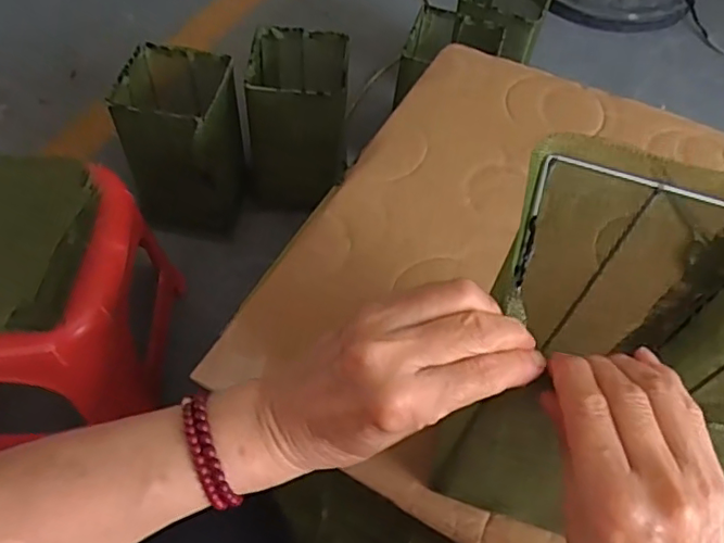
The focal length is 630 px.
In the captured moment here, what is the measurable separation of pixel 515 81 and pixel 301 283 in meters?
0.385

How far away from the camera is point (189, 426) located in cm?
29.8

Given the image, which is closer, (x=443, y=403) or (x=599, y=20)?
(x=443, y=403)

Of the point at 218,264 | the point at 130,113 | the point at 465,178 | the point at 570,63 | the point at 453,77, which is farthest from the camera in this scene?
the point at 570,63

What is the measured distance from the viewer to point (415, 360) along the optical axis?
0.868 feet

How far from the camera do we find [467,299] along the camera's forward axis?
27.8cm

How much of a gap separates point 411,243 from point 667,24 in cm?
114.3

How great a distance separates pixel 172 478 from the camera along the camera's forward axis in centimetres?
29.0

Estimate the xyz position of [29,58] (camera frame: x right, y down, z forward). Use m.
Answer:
(-0.635, -0.407, 1.208)

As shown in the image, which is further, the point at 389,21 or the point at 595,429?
the point at 389,21

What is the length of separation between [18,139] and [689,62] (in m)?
1.350

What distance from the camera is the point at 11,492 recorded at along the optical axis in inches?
10.79

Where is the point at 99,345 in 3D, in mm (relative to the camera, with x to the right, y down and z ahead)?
(-281, 80, 675)

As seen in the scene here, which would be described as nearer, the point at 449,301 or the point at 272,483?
the point at 449,301

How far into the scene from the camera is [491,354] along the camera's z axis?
277mm

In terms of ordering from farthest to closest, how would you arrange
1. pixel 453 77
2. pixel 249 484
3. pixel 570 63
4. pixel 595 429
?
pixel 570 63
pixel 453 77
pixel 249 484
pixel 595 429

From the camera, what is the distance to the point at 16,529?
0.270 m

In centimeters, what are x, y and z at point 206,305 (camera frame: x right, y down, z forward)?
(-25.6, 5.6, 104.3)

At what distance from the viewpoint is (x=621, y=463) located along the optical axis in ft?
0.821

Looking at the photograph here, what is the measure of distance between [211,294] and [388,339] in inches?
32.09

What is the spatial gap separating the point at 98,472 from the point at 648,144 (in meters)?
0.676

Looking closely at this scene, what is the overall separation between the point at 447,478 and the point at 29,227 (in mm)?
546

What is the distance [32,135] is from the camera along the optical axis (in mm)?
1101
